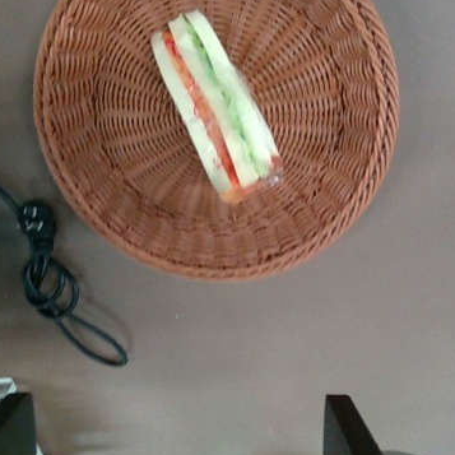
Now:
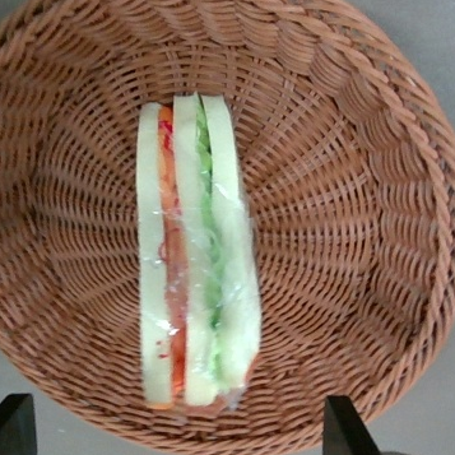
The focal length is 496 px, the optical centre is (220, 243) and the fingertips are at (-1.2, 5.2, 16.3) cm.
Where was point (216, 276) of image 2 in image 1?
[233, 110]
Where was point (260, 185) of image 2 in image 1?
[244, 60]
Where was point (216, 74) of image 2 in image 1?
out of view
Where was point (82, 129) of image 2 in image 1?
[117, 74]
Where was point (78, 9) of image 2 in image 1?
out of view
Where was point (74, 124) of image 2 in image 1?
[111, 73]
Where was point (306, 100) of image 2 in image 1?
out of view
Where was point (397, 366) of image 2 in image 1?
[375, 144]
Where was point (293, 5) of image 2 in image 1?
out of view
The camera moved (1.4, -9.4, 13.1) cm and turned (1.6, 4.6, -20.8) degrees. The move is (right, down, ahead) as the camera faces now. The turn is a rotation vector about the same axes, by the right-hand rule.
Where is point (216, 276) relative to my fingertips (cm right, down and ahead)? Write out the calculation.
Match in image 1: (233, 110)
Lens distortion: small
With the camera's turn undone = (233, 110) rotated by (-1.6, -4.6, 20.8) degrees = (238, 131)
Parallax in y = 131 - 276 = -145 px
Pixels from centre = 131 - 243 = -112 px
Depth = (focal length * move down - pixels from centre * move ahead) / parallax = (496 * (-9.4) - (-112) * 13.1) / (-145) = (-4662.4 - (-1467.2)) / (-145) = -3195.2 / (-145) = 22.0 cm
Right of the camera = (x - centre x) * depth / focal length = (216 - 220) * 22.0 / 496 = -0.2 cm
Down from the camera = (y - centre y) * depth / focal length = (276 - 243) * 22.0 / 496 = 1.5 cm
From the fingertips = (right, down, depth) - fingertips = (-0.2, 1.5, 22.0) - (-1.2, 5.2, 16.3) = (1.0, -3.7, 5.7) cm
Between the fingers? no
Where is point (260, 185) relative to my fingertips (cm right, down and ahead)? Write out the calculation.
Match in image 1: (244, 60)
Lens distortion: small
With the camera's turn undone = (244, 60) rotated by (-1.6, -4.6, 20.8) degrees = (265, 89)
Parallax in y = 89 - 185 = -96 px
Pixels from centre = 89 - 243 = -154 px
Depth = (focal length * move down - pixels from centre * move ahead) / parallax = (496 * (-9.4) - (-154) * 13.1) / (-96) = (-4662.4 - (-2017.4)) / (-96) = -2645 / (-96) = 27.6 cm
Right of the camera = (x - centre x) * depth / focal length = (260 - 220) * 27.6 / 496 = 2.2 cm
Down from the camera = (y - centre y) * depth / focal length = (185 - 243) * 27.6 / 496 = -3.2 cm
From the fingertips = (right, down, depth) - fingertips = (2.2, -3.2, 27.6) - (-1.2, 5.2, 16.3) = (3.4, -8.4, 11.3) cm
Between the fingers? no
